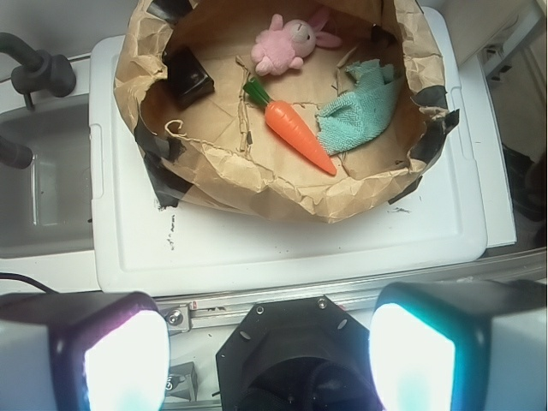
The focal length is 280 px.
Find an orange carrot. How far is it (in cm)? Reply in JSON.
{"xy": [296, 132], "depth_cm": 27.7}
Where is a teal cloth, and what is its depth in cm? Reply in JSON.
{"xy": [359, 107], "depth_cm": 27.7}
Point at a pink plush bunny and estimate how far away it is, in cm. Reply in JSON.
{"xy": [287, 42], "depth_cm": 27.3}
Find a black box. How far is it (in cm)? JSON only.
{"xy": [188, 76], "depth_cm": 28.2}
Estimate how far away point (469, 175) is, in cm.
29.1
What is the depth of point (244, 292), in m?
0.287
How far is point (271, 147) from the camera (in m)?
0.294
